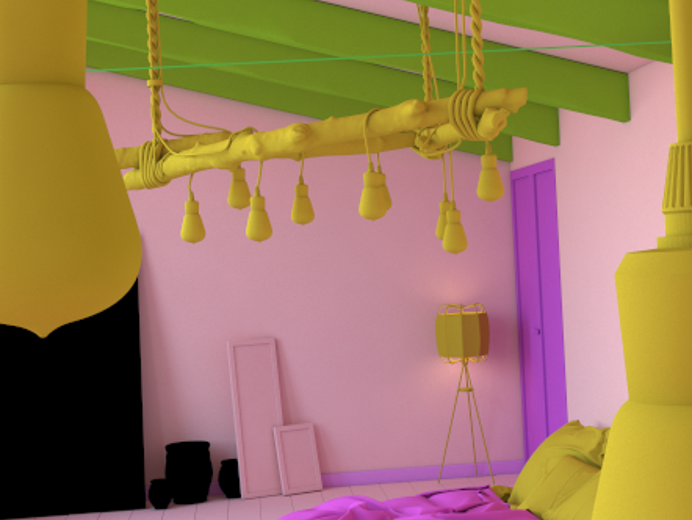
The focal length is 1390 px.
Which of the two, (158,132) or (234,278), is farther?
(234,278)

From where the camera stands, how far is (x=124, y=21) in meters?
9.69

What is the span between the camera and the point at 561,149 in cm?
990

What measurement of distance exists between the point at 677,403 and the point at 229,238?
1120 cm

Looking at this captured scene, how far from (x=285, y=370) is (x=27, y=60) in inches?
434

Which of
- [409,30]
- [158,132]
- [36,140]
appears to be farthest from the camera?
[409,30]

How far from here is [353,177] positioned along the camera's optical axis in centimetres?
1169

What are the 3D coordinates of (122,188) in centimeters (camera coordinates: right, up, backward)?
(-11, 4, -70)

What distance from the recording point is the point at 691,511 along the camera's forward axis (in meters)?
0.45

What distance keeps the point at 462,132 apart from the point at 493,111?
0.75ft

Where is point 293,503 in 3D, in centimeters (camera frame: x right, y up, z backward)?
(-41, -192, -1101)

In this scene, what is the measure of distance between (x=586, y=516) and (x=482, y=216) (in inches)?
180

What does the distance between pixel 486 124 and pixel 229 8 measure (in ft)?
11.3

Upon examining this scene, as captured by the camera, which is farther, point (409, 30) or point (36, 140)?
point (409, 30)

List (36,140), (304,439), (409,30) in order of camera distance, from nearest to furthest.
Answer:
(36,140), (409,30), (304,439)

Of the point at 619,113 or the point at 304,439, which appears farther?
the point at 304,439

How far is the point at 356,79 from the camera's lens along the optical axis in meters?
9.81

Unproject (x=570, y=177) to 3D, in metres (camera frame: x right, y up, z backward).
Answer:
(1.58, 0.58, -9.66)

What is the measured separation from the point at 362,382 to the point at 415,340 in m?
0.57

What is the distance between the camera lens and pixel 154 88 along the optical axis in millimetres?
5882

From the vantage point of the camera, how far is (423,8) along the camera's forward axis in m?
6.27

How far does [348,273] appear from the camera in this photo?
11.7m

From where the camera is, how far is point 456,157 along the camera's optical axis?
463 inches
